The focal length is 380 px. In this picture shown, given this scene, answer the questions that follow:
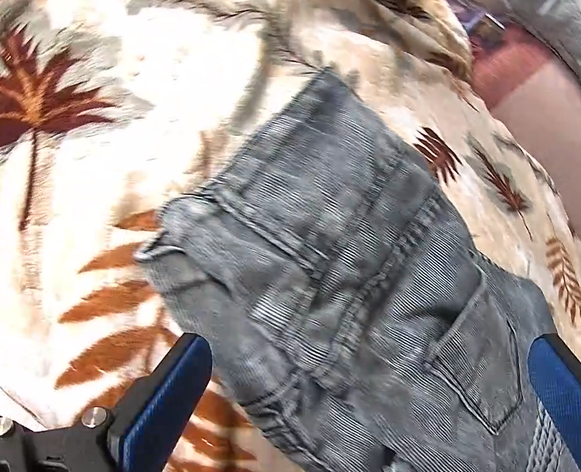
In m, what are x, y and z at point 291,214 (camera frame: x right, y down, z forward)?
(0.000, -0.010, 0.176)

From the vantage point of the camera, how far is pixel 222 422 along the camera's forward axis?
14.2 cm

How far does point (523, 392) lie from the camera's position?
233 mm

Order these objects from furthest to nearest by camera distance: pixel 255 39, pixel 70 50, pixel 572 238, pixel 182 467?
1. pixel 572 238
2. pixel 255 39
3. pixel 70 50
4. pixel 182 467

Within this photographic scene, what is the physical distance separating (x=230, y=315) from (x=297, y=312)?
0.090ft

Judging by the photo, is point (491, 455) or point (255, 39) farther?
point (255, 39)

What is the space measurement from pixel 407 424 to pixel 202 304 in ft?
0.34

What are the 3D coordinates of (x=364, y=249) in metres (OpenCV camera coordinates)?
(0.037, 0.007, 0.184)

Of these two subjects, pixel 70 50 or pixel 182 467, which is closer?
pixel 182 467

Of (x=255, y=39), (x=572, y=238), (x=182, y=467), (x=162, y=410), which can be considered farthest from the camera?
(x=572, y=238)

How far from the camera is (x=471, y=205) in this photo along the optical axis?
0.35 meters

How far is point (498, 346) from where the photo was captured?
0.21m

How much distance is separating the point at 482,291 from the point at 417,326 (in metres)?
0.05

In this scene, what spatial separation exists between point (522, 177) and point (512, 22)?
0.33 m

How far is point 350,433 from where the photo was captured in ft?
0.47

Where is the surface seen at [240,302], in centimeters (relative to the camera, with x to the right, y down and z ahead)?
(-2.0, 2.5, 14.1)

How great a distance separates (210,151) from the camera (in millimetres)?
192

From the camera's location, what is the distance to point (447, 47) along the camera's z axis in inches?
21.37

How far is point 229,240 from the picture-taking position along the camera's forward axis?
0.499 ft

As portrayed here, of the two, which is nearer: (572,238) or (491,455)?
(491,455)

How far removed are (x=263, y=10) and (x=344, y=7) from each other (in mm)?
157

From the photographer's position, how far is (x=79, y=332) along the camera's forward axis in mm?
131

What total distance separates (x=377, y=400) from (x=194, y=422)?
7.9cm
